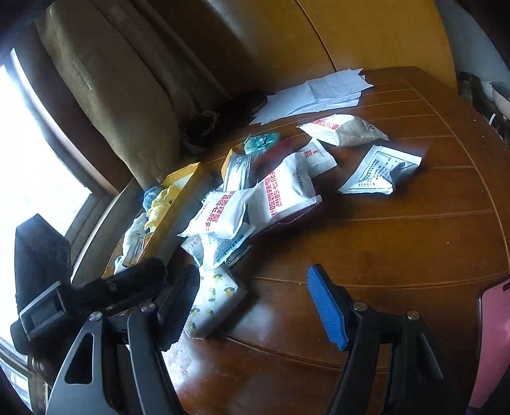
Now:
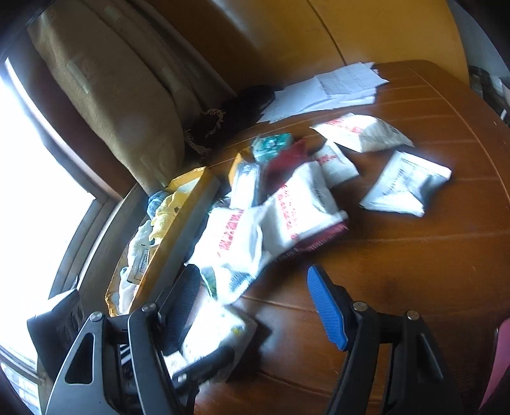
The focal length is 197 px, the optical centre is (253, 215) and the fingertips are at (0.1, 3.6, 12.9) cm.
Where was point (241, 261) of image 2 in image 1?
[227, 230]
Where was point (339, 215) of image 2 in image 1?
[315, 198]
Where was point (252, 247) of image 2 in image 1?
[238, 219]
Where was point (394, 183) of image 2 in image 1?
[369, 172]
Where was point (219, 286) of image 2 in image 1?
[205, 255]
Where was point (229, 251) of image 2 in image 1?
[217, 223]
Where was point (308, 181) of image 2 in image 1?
[291, 169]
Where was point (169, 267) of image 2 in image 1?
[162, 253]
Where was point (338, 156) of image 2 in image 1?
[320, 151]
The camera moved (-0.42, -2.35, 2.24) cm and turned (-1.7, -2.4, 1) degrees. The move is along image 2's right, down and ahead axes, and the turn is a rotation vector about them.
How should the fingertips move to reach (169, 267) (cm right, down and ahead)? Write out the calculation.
Same point in image 1: (162, 253)
Lens distortion: too large to triangulate
Depth ≈ 24.6 cm
Right of the camera ≈ -11.6 cm
Down from the camera ≈ 7.2 cm
From the fingertips = (right, down, depth) - fingertips = (-11.6, 7.2, 24.6) - (0.1, 3.6, 12.9) = (-11.7, 3.6, 11.7) cm
Would closing now pinch that exact spot? no
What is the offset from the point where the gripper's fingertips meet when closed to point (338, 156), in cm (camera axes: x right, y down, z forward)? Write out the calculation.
Same point in image 1: (320, 151)
Lens distortion: noticeable, but triangulation still works here
Corrected for the turn = (320, 151) rotated by (1.7, 2.4, -1) degrees = (329, 142)
Disparity in y = 142 - 156 = -14 px
Pixels from centre = 142 - 215 = -73 px
Depth = (focal length × move down - pixels from centre × move ahead) / disparity = (197 × (-2.35) - (-73) × 2.24) / (-14) = (-462.95 - (-163.52)) / (-14) = -299.43 / (-14) = 21.4 cm
Right of the camera ≈ 10.2 cm
Down from the camera ≈ -7.0 cm
From the fingertips = (right, down, depth) - fingertips = (10.2, -7.0, 21.4) - (0.1, 3.6, 12.9) = (10.1, -10.6, 8.5) cm
Would closing now pinch that exact spot? no
